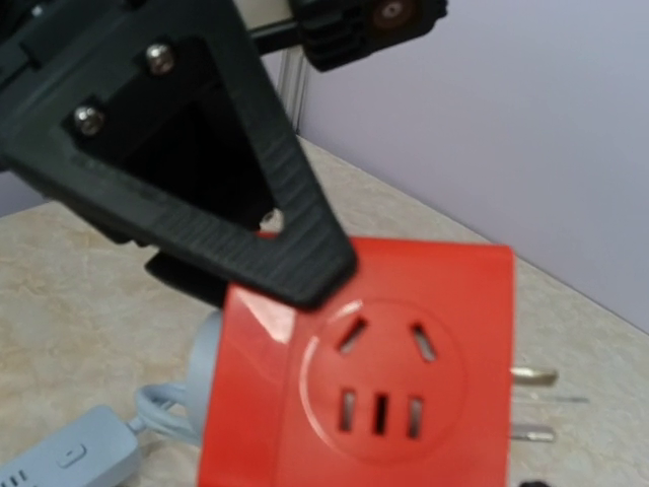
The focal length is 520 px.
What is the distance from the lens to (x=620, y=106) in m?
0.493

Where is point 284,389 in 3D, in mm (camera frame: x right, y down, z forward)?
(-7, 27, 95)

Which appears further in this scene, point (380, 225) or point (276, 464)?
point (380, 225)

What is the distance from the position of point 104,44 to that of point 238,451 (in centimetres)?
9.0

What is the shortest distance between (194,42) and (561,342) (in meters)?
0.504

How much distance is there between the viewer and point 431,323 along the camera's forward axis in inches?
3.75

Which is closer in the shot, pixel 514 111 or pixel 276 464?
pixel 276 464

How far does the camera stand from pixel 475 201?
0.656 m

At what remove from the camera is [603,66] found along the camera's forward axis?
492 millimetres

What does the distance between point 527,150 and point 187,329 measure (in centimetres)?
43.2

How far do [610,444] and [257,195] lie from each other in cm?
39.7

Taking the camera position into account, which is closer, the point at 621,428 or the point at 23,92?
the point at 23,92

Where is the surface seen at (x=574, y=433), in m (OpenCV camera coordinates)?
(0.219, 0.163, 0.403)

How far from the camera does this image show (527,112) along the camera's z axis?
57.0cm

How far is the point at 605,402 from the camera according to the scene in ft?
1.441

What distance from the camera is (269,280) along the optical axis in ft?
0.318

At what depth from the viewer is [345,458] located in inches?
3.52
